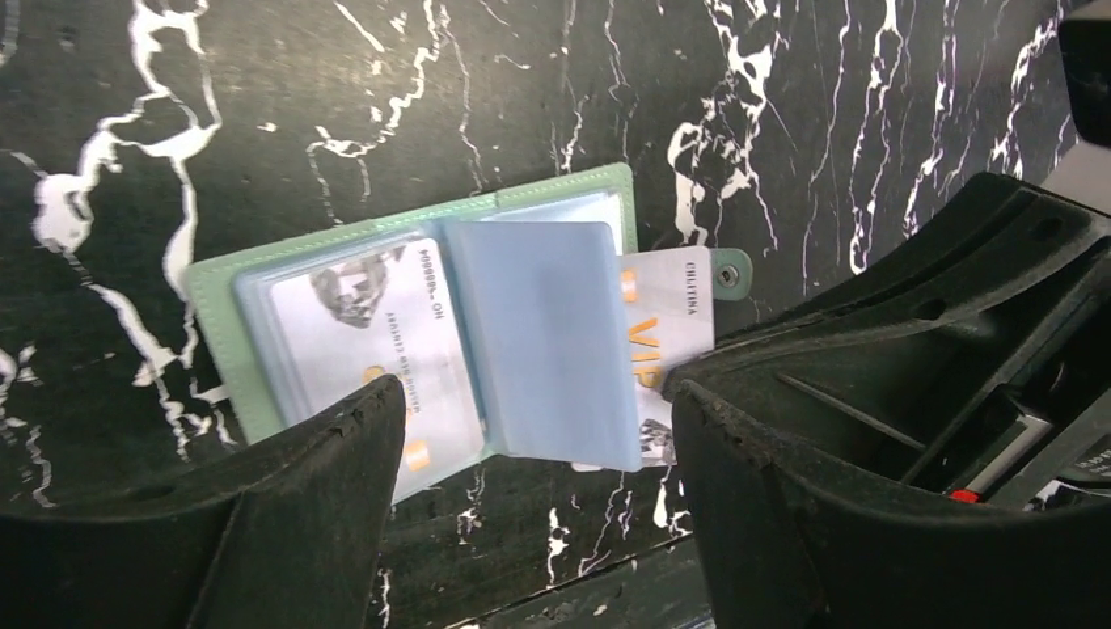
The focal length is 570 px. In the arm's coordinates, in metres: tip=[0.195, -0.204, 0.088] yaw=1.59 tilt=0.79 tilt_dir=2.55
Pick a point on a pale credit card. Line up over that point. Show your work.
Pale credit card: at (664, 275)
Where the gripper would land: (452, 332)
Error right in the image ≈ 0.050 m
Error up in the image ≈ 0.024 m
Image right, in the arm's axes = (cos(yaw), sin(yaw)) = (cos(1.59), sin(1.59)) = (-0.019, 1.000)
Image up, in the arm's axes = (-sin(yaw), cos(yaw)) = (-1.000, -0.019)
Move = error right * image right + error up * image up = 0.050 * (-0.019, 1.000) + 0.024 * (-1.000, -0.019) = (-0.025, 0.050) m
Target = tip + move = (0.195, -0.204) + (-0.025, 0.050) = (0.170, -0.154) m
Distance to move = sqrt((-0.025)^2 + 0.050^2) = 0.056 m
Lined up to begin with (within 0.02 m)? 0.056 >= 0.02, so no
